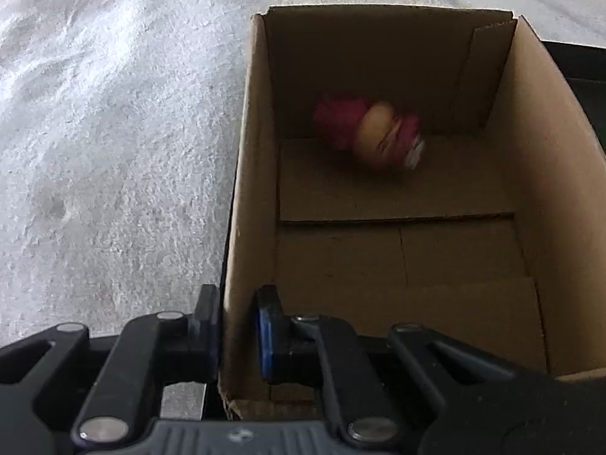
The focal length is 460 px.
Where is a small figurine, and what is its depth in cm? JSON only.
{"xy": [383, 138], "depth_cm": 22.5}
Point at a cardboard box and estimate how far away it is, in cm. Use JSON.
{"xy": [509, 243], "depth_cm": 20.1}
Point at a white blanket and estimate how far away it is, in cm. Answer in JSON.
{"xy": [23, 163], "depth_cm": 32.0}
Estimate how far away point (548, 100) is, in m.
0.169
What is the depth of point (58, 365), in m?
0.073
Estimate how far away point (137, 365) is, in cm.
7.7
